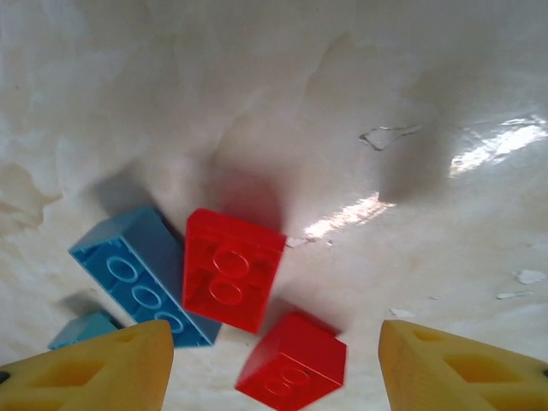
<question>Suppose the robot spins its wrist half a turn around the camera's viewing axis. Would the red lego at <233, 256> then appear left or right of the long blue lego at <130, 253>?</question>
<answer>left</answer>
<question>For someone standing opposite the camera and facing it, is the red lego at <233, 256> to their left or right of the long blue lego at <130, 253>?</question>
<answer>left</answer>
